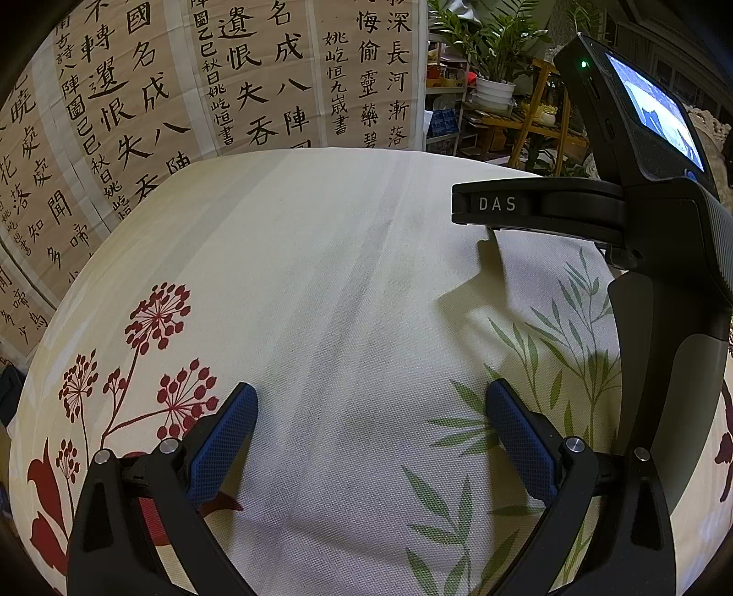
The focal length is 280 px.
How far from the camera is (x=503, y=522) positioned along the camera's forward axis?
77mm

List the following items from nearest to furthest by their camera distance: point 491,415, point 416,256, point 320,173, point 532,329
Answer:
point 491,415 < point 532,329 < point 416,256 < point 320,173

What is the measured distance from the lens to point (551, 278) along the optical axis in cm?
14.9

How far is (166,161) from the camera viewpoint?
1.458ft

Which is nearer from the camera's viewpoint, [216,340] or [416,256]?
[216,340]

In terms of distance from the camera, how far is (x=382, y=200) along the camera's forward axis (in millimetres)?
194

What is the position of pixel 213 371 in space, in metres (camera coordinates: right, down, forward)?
(-0.076, 0.030, 0.119)

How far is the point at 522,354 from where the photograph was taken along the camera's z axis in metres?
0.121

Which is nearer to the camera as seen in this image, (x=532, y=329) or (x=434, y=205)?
(x=532, y=329)

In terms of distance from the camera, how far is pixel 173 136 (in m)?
0.416

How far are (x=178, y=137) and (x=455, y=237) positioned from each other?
635 millimetres

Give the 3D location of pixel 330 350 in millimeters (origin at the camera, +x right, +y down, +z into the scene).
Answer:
(-18, 19, 126)

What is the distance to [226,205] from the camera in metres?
0.204

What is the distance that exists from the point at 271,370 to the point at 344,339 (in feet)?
0.120

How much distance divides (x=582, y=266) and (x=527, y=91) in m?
1.085

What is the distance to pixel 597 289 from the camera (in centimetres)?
14.5

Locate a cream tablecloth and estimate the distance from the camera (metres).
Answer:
(330, 284), 0.148 metres

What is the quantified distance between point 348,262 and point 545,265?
12.6cm
